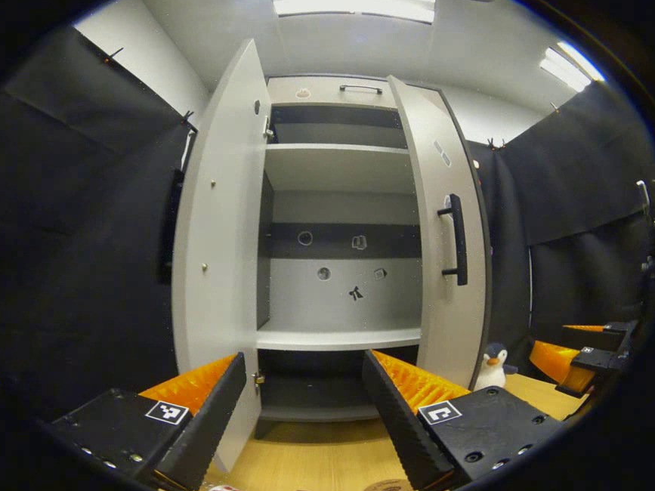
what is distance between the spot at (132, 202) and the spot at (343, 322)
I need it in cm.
Approx. 92 cm.
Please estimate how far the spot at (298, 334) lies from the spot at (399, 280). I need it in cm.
Approx. 37 cm.
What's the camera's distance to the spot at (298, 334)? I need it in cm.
Approx. 49 cm.
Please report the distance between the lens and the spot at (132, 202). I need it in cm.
Approx. 71 cm.
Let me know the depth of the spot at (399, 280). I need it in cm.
Approx. 72 cm.
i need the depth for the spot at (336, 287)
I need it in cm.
Approx. 69 cm.
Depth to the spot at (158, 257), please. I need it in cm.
Approx. 90 cm.
